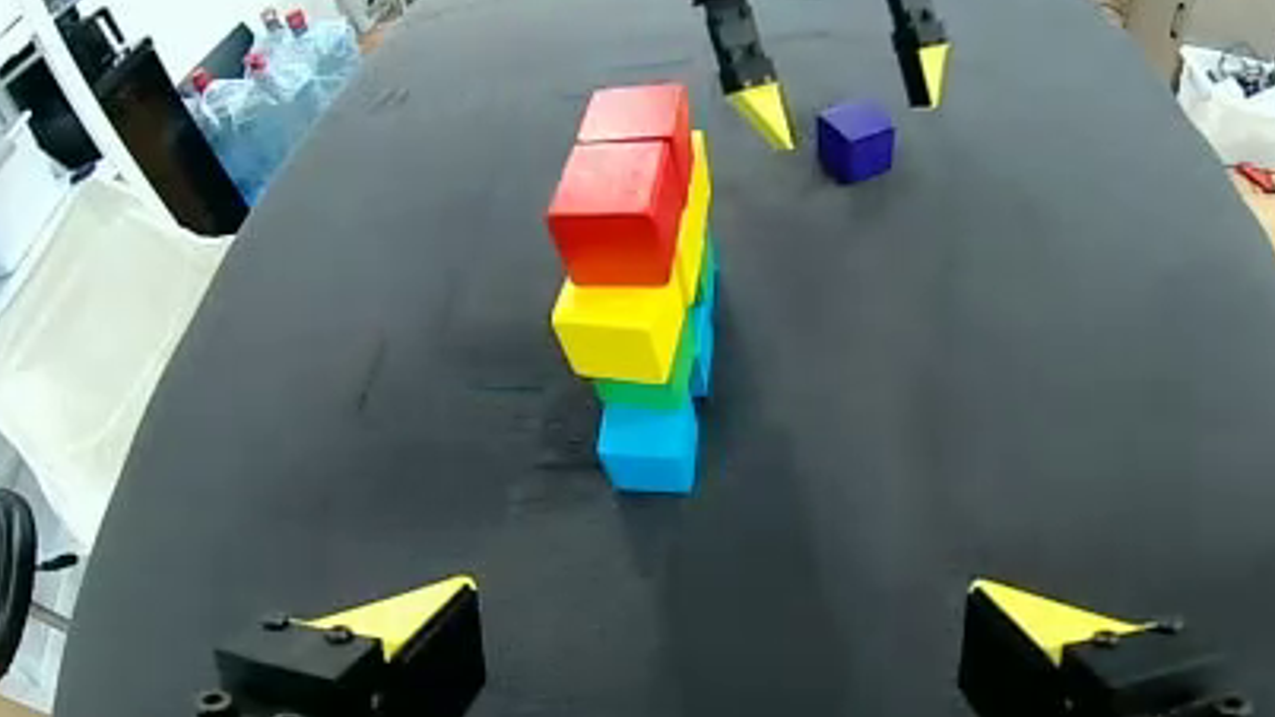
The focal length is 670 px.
Work out the camera-relative left/right, up/down and forward/back move that takes the red cube at pixel (613,214) to the spot where the blue cube at pixel (642,442) is. right 1 mm, then down 68 mm, then forward 57 mm
Measured against the purple cube at pixel (854,134), does the red cube at pixel (613,214) sit left or right in the frame? left
Assuming the purple cube at pixel (854,134) stays put, should the blue cube at pixel (642,442) be carried down or up in the picture to reach it? up
Is the blue cube at pixel (642,442) narrow enough for a 17 mm grip? no
Depth relative to the camera, the purple cube at pixel (854,134) vs the red cube at pixel (613,214): closer or farther? farther
